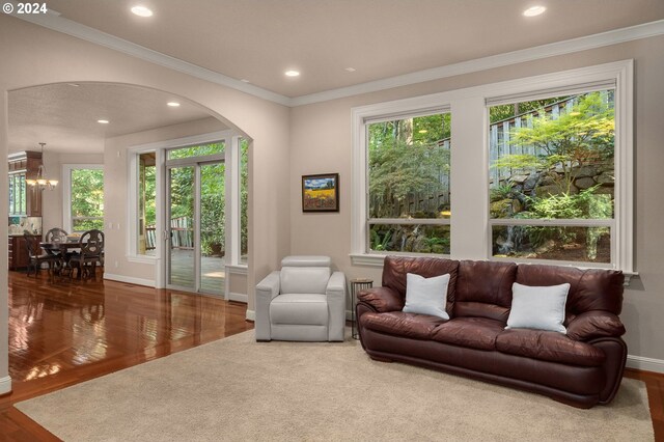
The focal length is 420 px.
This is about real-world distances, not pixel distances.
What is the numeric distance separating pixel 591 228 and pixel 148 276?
7101mm

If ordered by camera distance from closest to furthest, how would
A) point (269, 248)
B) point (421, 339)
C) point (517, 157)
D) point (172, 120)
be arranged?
point (421, 339) → point (517, 157) → point (269, 248) → point (172, 120)

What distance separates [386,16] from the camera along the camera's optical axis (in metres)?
3.38

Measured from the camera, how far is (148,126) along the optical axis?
24.8 ft

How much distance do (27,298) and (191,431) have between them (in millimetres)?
5681

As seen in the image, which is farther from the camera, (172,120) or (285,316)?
(172,120)

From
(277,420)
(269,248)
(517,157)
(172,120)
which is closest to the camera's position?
(277,420)

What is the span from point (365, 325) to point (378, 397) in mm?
871

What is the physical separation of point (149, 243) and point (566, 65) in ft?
24.3

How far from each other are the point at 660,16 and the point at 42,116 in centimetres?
819

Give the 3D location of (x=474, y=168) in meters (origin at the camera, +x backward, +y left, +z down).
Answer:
(-4.42, -1.49, -0.55)

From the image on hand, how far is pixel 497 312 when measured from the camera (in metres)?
3.80

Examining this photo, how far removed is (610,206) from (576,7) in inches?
69.1

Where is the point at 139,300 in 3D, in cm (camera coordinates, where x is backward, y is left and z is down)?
(-661, 300, 124)

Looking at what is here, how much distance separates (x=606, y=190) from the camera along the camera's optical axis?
3883 mm

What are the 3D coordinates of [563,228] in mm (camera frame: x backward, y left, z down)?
(-4105, -2248, 75)

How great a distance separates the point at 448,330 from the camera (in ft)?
11.3

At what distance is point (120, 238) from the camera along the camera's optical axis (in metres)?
8.45

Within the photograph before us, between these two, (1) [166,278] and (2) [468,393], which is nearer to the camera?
(2) [468,393]

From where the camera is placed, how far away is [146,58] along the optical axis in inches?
159

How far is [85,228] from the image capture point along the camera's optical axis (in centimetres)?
1082

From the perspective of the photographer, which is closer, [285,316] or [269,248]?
[285,316]

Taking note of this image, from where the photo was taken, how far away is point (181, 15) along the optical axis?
10.9 ft
